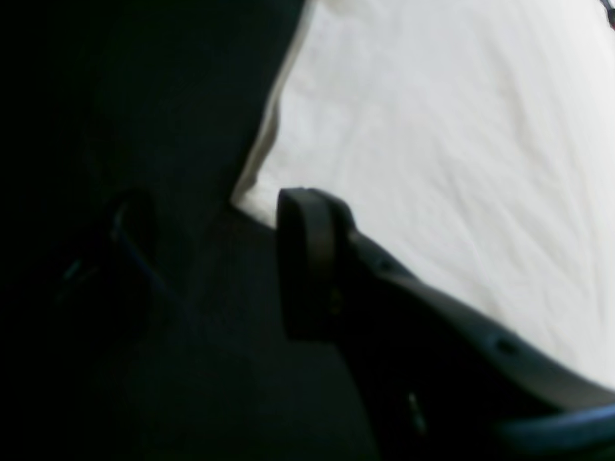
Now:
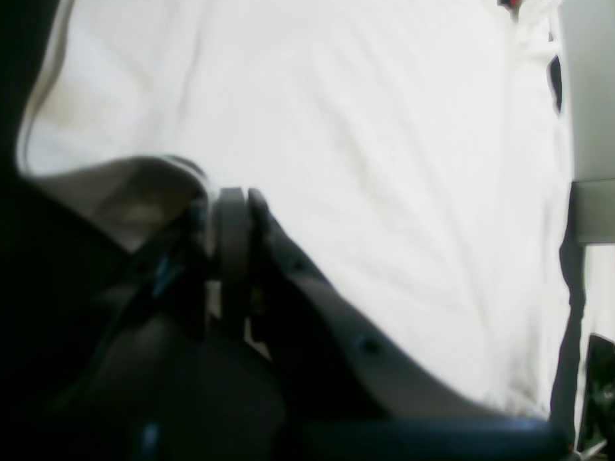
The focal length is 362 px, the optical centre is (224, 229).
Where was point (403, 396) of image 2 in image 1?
on the gripper
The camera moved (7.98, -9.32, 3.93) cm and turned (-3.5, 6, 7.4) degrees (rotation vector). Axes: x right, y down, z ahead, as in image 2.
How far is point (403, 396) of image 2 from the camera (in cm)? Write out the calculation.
Match in image 1: it moves with the camera, so can't triangulate
Estimated depth ≈ 5.5 cm
